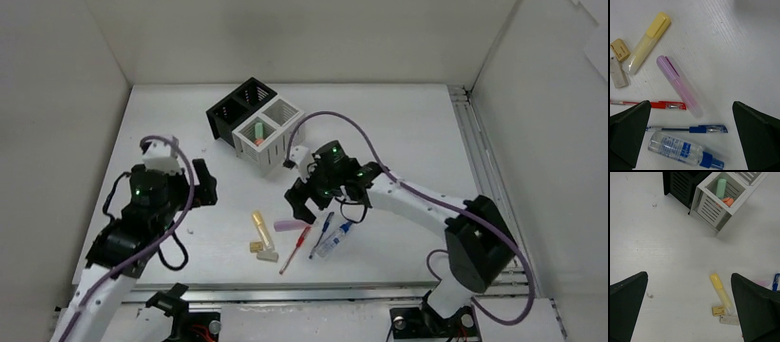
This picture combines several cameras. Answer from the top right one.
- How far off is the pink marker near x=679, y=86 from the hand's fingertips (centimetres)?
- around 9.5 centimetres
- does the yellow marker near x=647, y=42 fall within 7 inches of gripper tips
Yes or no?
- yes
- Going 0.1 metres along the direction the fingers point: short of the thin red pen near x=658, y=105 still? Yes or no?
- no
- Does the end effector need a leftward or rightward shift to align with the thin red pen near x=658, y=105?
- left
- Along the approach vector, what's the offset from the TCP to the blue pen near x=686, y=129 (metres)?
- around 0.018 metres
